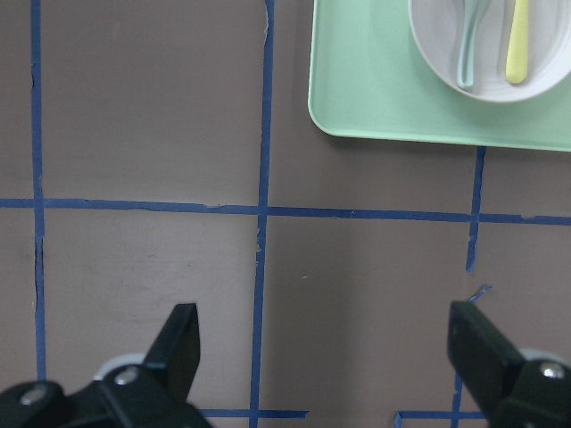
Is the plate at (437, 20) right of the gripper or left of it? Right, no doubt.
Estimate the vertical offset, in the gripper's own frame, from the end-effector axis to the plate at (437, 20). Move the gripper 7.1 inches up.
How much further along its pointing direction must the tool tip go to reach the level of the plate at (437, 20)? 13.1 inches in the pointing direction.
